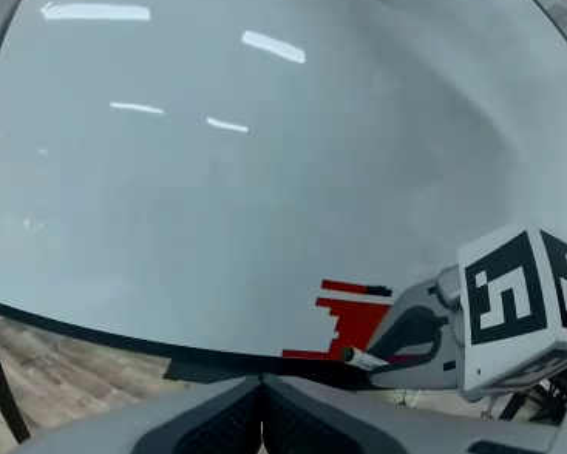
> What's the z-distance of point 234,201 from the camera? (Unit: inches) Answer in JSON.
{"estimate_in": 9.0}
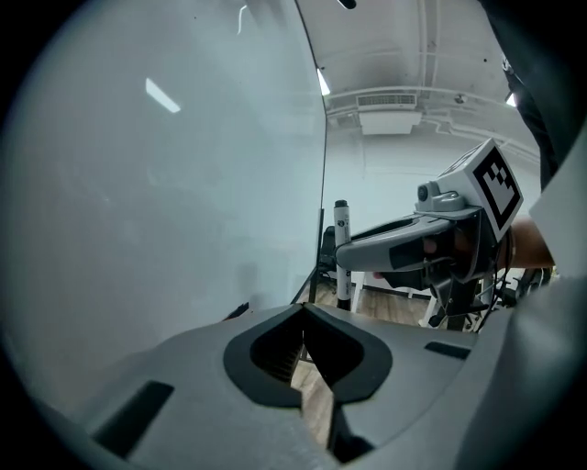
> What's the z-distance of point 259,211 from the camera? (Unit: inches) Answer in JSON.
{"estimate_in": 6.7}
